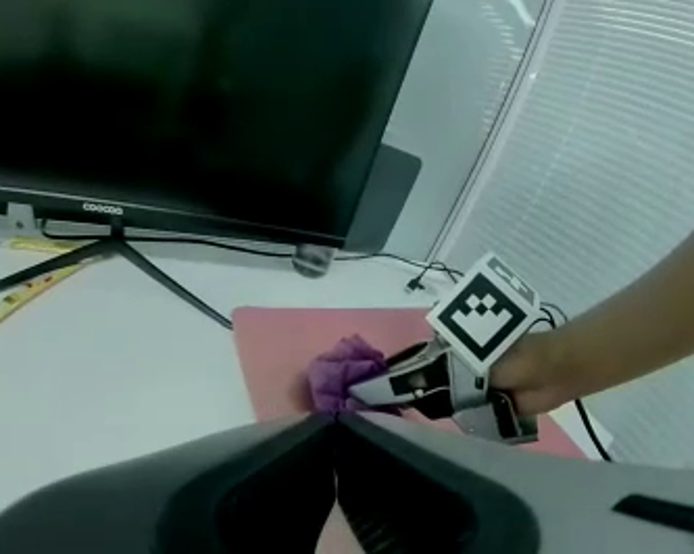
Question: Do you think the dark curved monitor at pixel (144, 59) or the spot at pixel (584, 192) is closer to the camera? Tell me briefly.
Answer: The closer one is the dark curved monitor at pixel (144, 59).

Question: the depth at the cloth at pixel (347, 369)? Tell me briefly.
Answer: Somewhere near 12.6 inches.

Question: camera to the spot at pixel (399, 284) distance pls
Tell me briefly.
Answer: It's roughly 26.6 inches from the lens.

